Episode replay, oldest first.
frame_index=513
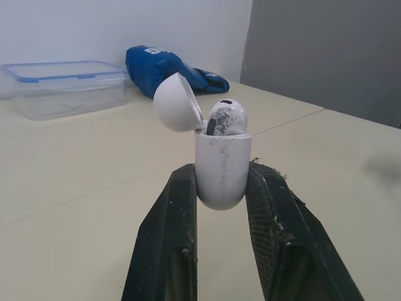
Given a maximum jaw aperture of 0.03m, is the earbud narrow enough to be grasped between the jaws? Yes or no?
Yes
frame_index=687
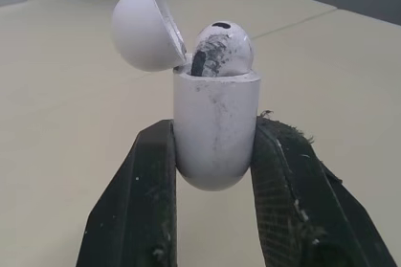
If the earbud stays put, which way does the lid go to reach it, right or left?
right
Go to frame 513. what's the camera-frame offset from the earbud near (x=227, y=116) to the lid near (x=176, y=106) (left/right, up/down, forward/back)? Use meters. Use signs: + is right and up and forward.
-0.017, +0.003, +0.000
